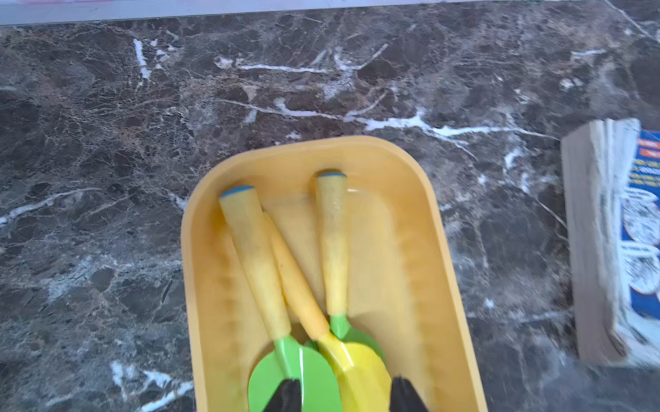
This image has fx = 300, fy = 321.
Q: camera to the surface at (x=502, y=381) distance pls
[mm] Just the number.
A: 234
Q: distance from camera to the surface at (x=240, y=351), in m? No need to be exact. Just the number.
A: 0.22
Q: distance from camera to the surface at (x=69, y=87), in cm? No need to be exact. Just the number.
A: 27
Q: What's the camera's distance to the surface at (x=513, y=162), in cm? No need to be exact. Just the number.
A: 28
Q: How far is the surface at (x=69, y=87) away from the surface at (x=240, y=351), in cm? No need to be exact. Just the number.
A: 26
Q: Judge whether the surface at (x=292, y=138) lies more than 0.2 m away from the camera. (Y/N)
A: Y
